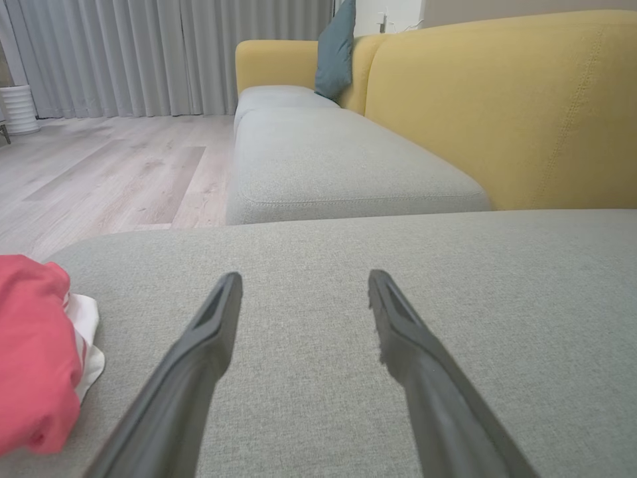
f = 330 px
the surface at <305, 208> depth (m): 0.62
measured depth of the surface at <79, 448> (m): 0.18
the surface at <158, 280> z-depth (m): 0.32
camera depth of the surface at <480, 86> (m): 0.80
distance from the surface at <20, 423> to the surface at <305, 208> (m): 0.52
